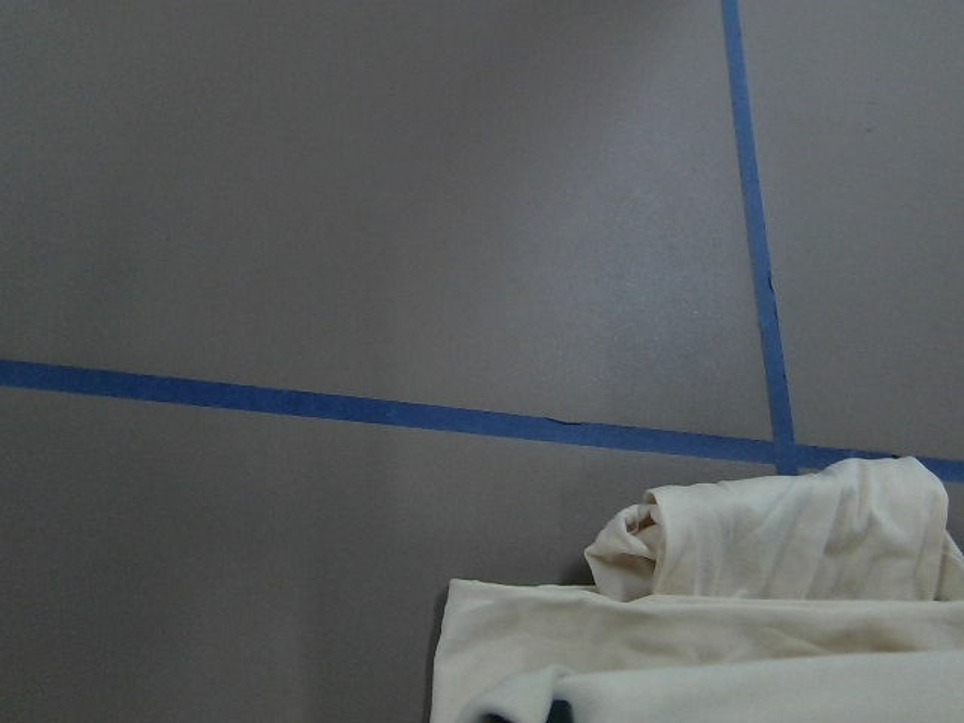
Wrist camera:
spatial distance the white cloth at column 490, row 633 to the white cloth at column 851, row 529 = 145 millimeters.
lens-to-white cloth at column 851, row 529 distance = 269 millimeters.
